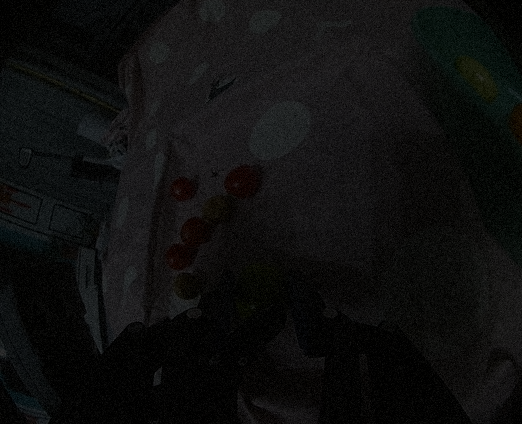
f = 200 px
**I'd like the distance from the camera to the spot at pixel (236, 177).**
approx. 15.9 cm

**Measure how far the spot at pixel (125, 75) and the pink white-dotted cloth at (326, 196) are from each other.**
approx. 66.3 cm

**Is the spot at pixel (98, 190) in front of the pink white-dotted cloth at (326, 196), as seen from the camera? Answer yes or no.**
no

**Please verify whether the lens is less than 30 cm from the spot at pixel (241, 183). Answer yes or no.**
yes

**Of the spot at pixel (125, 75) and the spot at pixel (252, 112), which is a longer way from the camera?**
the spot at pixel (125, 75)

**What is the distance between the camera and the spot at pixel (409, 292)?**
approx. 8.0 cm

